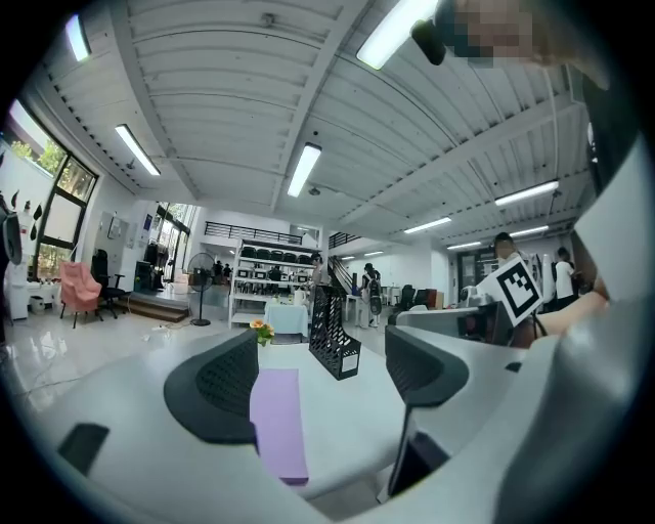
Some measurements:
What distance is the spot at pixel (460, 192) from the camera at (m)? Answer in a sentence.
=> I'd estimate 2.32 m.
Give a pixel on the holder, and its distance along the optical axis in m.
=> (335, 333), 0.62 m
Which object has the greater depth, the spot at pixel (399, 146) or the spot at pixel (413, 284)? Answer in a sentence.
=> The spot at pixel (413, 284) is further.
